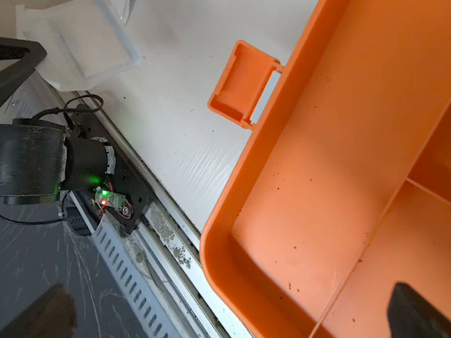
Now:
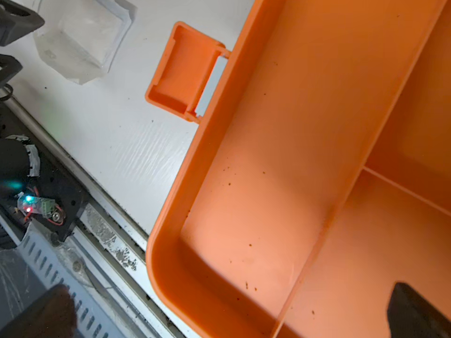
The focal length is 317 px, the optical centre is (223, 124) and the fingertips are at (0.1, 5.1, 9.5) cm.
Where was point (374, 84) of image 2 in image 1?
[424, 101]
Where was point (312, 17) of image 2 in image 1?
[367, 35]
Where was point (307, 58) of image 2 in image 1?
[359, 75]
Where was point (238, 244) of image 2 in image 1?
[283, 246]
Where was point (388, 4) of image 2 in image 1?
[444, 25]
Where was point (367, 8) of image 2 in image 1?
[422, 28]
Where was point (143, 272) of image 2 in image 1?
[196, 269]
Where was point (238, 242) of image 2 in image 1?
[284, 244]
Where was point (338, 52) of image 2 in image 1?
[390, 70]
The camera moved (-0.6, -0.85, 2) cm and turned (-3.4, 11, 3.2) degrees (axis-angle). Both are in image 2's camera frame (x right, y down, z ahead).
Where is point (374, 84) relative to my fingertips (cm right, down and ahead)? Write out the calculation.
In image 1: (424, 101)
Lens distortion: small
With the camera's turn undone = (424, 101) rotated by (3.4, -11, -3.2) degrees = (346, 76)
Parallax in x = 346 - 374 = -28 px
Pixels from centre = 346 - 223 = 123 px
Depth = (focal length * move right - pixels from centre * move ahead) / parallax = (317 * (-0.6) - 123 * 2) / (-28) = (-190.2 - 246) / (-28) = -436.2 / (-28) = 15.6 cm
Right of the camera ~ 7.4 cm
Down from the camera ~ -1.8 cm
Offset = (right, down, depth) - fingertips = (7.4, -1.8, 15.6) - (0.1, 5.1, 9.5) = (7.3, -6.9, 6.1) cm
Is that point where the fingertips would close? no
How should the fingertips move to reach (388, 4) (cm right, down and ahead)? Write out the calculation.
In image 1: (444, 25)
Lens distortion: small
With the camera's turn undone = (444, 25) rotated by (3.4, -11, -3.2) degrees = (361, 6)
Parallax in x = 361 - 388 = -27 px
Pixels from centre = 361 - 223 = 138 px
Depth = (focal length * move right - pixels from centre * move ahead) / parallax = (317 * (-0.6) - 138 * 2) / (-27) = (-190.2 - 276) / (-27) = -466.2 / (-27) = 17.3 cm
Right of the camera ~ 9.0 cm
Down from the camera ~ -6.1 cm
Offset = (right, down, depth) - fingertips = (9.0, -6.1, 17.3) - (0.1, 5.1, 9.5) = (8.9, -11.2, 7.8) cm
Is that point where the fingertips would close? no
